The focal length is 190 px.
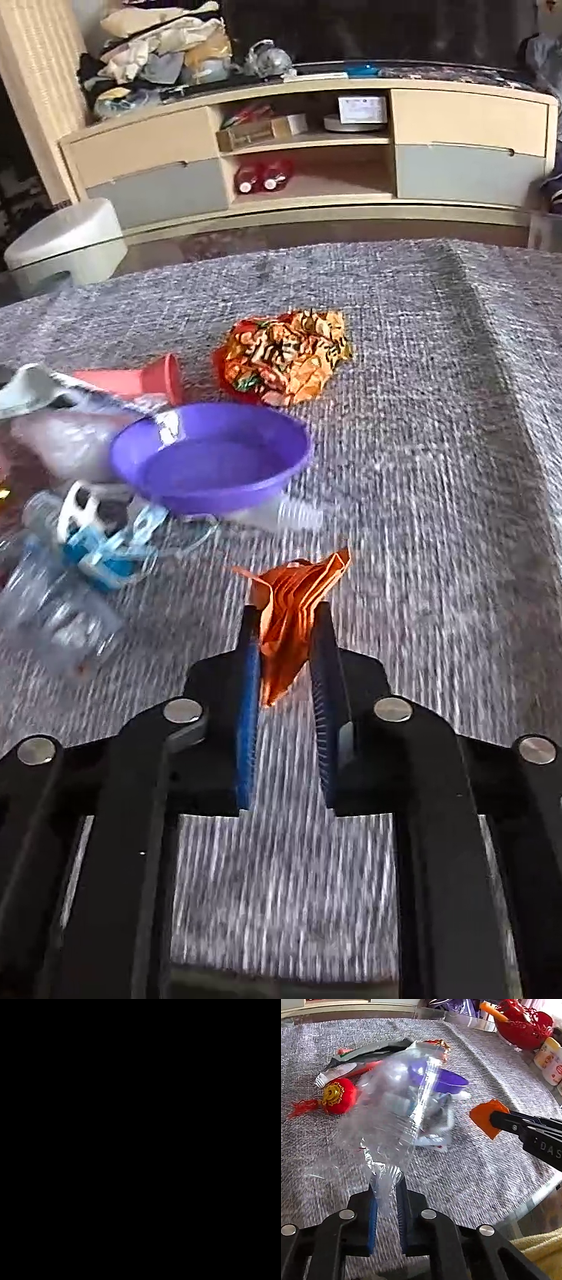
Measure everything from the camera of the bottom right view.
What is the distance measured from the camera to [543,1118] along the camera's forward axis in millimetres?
180

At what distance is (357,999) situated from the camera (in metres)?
1.092

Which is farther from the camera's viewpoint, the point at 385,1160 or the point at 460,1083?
the point at 460,1083

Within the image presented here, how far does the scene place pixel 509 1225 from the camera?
0.580 ft

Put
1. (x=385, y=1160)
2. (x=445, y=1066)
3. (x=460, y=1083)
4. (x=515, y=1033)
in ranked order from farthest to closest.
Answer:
1. (x=515, y=1033)
2. (x=445, y=1066)
3. (x=460, y=1083)
4. (x=385, y=1160)

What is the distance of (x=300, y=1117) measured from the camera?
0.166 meters

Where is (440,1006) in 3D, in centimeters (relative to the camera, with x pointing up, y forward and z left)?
(106.3, 126.5, -20.4)

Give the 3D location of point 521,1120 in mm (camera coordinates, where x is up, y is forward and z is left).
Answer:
(17, 163, -97)

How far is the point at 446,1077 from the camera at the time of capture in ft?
0.760

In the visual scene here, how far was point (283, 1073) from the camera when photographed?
7.46 inches

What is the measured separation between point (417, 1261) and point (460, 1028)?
1.556ft

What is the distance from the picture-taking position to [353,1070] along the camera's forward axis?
17.2 centimetres

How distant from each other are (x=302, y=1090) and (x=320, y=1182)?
0.116 m

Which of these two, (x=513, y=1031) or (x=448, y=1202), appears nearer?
(x=448, y=1202)

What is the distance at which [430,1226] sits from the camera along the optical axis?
0.238 ft

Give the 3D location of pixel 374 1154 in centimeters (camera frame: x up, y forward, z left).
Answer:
(-0.9, 10.4, 2.6)

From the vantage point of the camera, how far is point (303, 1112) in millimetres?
170

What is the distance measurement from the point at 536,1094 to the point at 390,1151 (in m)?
0.379

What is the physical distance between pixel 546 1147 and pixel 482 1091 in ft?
0.613

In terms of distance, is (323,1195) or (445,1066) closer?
(323,1195)

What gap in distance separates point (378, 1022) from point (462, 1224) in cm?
36.8

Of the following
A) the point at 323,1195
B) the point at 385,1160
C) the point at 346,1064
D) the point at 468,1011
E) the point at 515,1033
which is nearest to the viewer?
the point at 385,1160

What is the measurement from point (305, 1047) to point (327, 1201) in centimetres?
23.5
